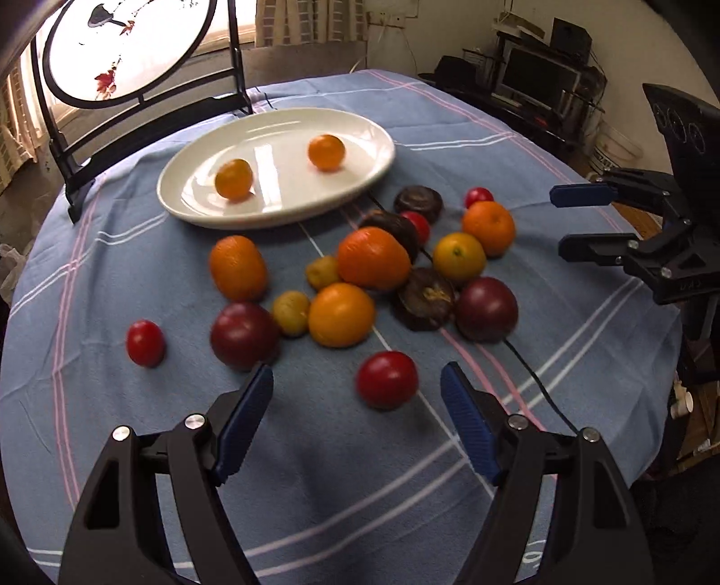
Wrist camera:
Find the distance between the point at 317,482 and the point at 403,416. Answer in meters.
0.058 m

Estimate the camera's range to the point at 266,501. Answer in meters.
0.107 m

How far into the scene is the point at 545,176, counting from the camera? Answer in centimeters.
30.5 cm

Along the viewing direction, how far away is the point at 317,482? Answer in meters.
0.116 m

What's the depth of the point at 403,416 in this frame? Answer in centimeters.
13.8 cm

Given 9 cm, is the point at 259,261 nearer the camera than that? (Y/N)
N

